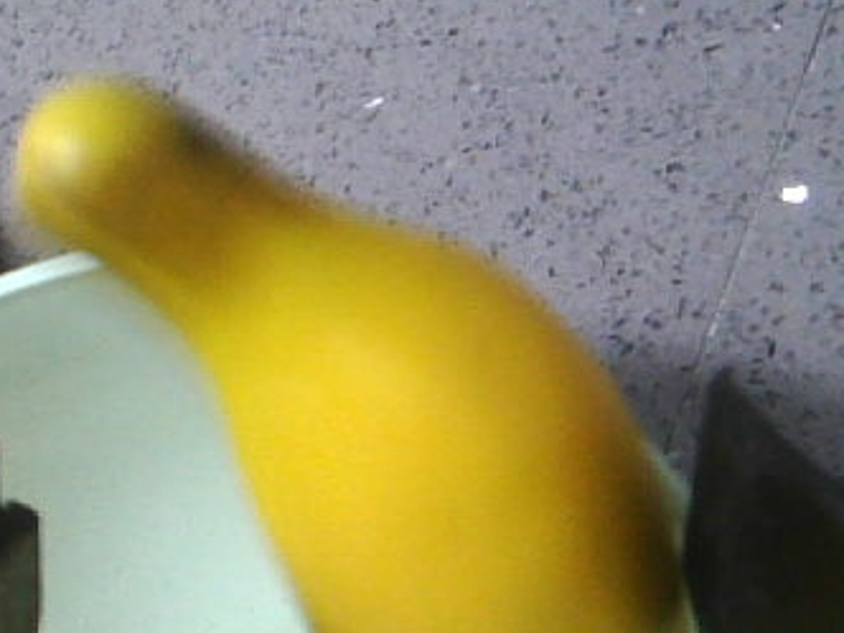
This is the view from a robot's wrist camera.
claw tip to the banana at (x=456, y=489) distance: 1.8 cm
